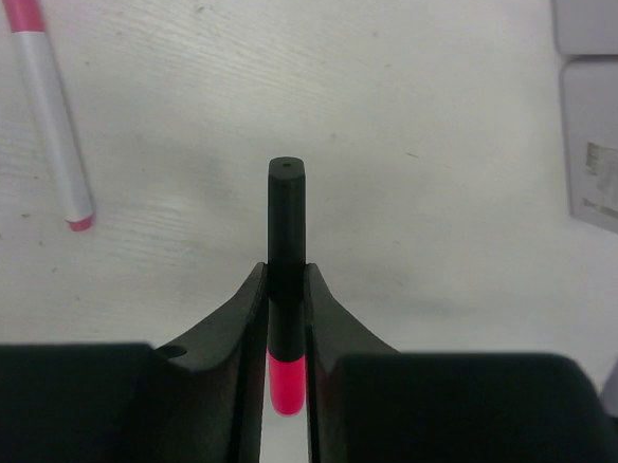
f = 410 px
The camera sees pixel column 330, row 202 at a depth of 268 millimetres.
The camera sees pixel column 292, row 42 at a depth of 226 millimetres.
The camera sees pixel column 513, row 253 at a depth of 357 millimetres.
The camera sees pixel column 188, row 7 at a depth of 200 millimetres.
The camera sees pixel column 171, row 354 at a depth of 74 millimetres.
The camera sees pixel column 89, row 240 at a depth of 217 millimetres.
